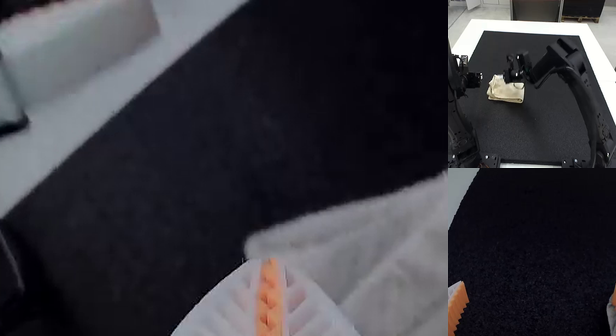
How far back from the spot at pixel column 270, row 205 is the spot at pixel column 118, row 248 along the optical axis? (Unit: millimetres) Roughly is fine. About 56 millimetres
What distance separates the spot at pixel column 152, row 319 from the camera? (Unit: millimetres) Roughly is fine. About 277 millimetres
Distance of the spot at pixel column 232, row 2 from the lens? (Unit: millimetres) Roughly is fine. About 416 millimetres
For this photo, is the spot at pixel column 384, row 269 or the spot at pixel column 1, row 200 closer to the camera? The spot at pixel column 384, row 269
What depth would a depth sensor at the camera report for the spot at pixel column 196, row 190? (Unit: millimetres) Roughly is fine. About 306 millimetres
